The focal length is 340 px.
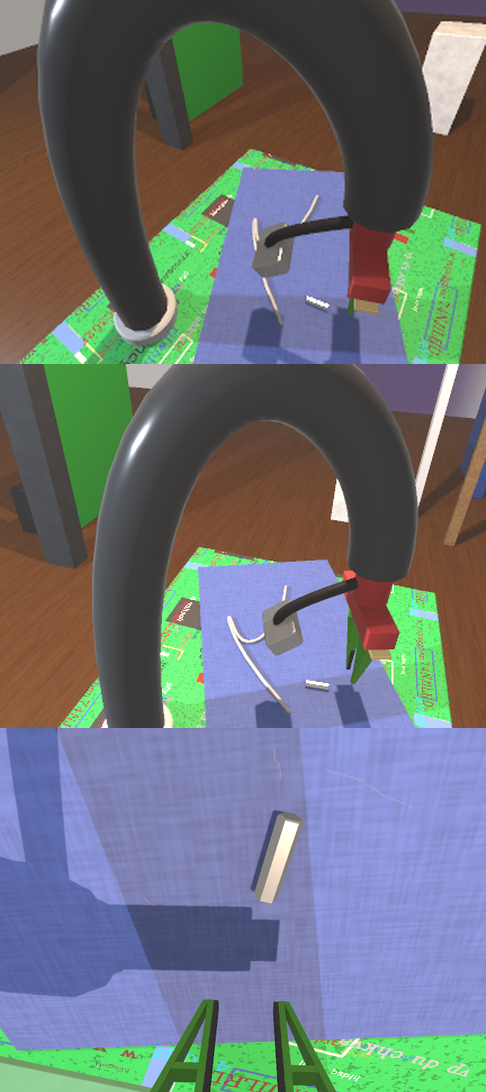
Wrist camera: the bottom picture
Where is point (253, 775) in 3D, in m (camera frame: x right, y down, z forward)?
(0.003, -0.045, 0.115)

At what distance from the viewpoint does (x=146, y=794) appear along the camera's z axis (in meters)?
0.119

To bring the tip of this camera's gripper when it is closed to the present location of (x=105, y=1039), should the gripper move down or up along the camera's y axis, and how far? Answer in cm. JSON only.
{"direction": "down", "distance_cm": 4.0}

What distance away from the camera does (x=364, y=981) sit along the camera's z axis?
0.545ft

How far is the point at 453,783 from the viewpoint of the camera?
11.5 cm

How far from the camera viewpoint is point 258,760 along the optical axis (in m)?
0.112

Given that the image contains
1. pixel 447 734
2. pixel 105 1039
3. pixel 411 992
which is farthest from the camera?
pixel 105 1039

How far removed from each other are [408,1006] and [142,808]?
0.157 metres

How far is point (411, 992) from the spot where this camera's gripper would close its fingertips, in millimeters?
96

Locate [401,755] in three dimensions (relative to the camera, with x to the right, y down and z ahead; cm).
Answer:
(5.1, -5.0, 11.0)

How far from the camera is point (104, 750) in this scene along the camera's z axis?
0.365 feet

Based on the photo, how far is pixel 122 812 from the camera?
12.2 centimetres

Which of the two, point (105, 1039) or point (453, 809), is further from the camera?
point (105, 1039)

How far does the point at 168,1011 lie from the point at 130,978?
0.094ft

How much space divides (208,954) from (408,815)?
0.100 m

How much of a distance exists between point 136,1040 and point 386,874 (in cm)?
15.9

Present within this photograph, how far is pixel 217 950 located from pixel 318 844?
65mm

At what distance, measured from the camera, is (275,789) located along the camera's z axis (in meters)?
0.117

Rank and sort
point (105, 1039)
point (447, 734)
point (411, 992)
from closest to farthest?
point (447, 734) → point (411, 992) → point (105, 1039)

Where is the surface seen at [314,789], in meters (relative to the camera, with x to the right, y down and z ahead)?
(0.025, -0.041, 0.117)

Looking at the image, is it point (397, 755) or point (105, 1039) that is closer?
point (397, 755)

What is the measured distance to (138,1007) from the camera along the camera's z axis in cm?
17.9

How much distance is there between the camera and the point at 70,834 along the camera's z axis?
127 millimetres

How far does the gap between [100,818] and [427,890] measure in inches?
5.09

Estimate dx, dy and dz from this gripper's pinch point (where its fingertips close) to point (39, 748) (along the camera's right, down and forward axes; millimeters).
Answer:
(-67, -86, -10)

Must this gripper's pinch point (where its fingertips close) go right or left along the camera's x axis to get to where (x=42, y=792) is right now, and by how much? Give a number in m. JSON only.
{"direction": "left", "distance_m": 0.071}

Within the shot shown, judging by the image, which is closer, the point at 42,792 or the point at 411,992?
the point at 42,792
